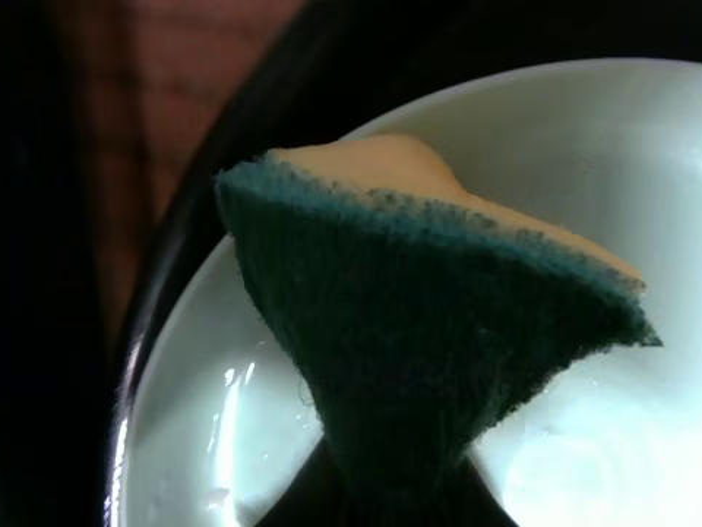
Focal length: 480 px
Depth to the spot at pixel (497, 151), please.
92 mm
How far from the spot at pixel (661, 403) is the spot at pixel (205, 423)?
103 mm
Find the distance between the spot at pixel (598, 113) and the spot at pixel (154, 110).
89 mm
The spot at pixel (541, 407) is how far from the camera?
106 mm
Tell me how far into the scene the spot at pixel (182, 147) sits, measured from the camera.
101 mm
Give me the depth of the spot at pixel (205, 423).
105 mm
